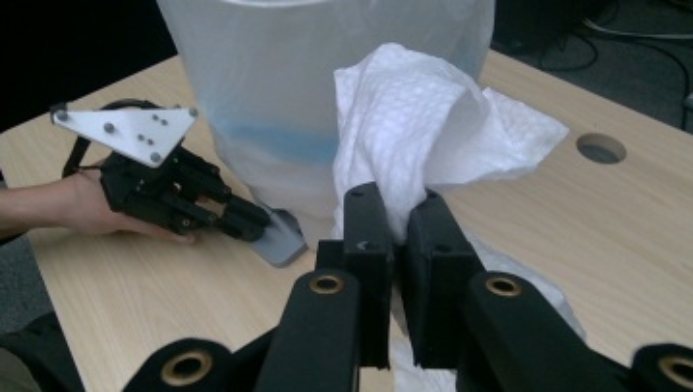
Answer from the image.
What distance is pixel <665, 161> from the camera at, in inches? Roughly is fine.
17 inches.
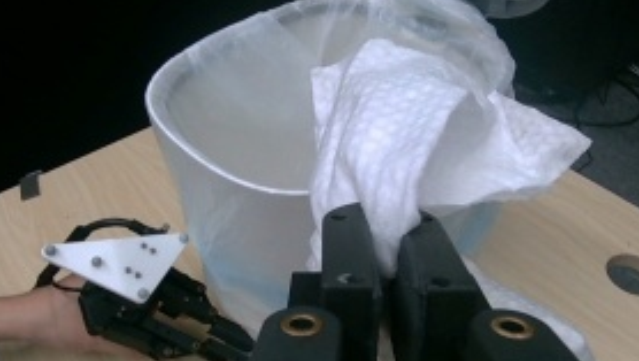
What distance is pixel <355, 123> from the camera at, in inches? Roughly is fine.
5 inches.
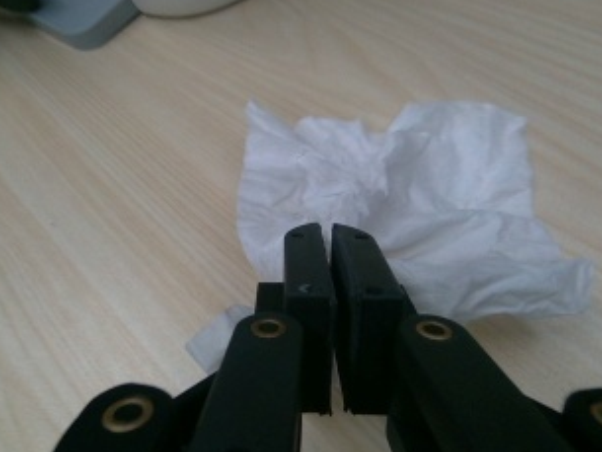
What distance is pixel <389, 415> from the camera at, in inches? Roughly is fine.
3 inches.
